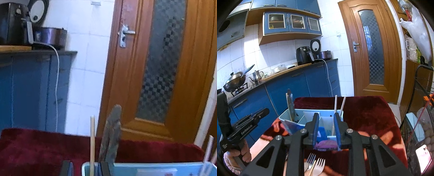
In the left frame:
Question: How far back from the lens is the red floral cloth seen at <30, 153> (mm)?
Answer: 352 mm.

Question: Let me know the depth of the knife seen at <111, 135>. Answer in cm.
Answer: It's 19 cm away.

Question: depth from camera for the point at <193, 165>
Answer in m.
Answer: About 0.23 m.

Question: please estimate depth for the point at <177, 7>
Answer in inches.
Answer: About 51 in.

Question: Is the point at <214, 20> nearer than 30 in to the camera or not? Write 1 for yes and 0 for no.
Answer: 0

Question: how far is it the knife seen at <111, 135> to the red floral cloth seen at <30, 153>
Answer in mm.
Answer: Straight line: 247 mm.

